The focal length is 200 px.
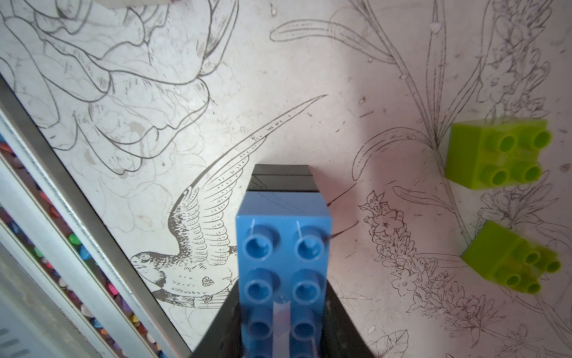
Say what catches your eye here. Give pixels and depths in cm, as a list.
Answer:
- blue brick (283, 242): 6.7 cm
- lime bricks (495, 153): 9.9 cm

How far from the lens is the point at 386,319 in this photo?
16.0 cm

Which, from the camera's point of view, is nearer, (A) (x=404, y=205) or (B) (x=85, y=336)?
(A) (x=404, y=205)

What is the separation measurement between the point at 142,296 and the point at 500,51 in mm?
264

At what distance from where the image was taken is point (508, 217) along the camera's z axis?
0.134 meters

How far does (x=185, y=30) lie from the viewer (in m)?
0.100

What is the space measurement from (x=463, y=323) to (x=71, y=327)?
30.7 cm

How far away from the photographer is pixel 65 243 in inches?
5.21

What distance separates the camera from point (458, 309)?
15.8 centimetres

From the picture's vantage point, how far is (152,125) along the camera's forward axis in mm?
113

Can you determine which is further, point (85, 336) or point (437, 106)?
point (85, 336)

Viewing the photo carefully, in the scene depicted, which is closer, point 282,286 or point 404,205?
point 282,286

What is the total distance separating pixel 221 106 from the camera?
110 millimetres

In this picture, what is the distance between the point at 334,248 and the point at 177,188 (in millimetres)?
109

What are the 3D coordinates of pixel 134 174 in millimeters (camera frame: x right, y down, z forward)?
(-88, 0, 121)

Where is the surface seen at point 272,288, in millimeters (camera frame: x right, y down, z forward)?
(-3, 35, 67)

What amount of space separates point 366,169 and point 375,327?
0.126m

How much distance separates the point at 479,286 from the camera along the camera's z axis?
15.1 cm
